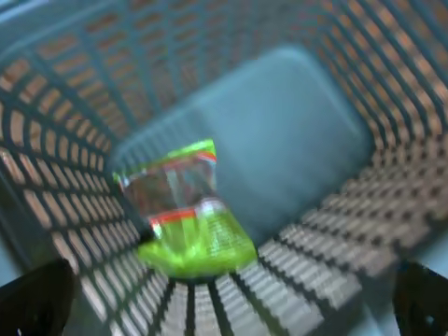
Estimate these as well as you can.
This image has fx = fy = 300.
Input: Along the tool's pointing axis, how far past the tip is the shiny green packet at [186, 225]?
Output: 21.7 cm
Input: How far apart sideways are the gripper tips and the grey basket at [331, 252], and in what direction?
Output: 9.2 cm right
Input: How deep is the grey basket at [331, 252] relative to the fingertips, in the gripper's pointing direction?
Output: 14.0 cm
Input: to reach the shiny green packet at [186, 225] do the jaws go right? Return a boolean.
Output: false
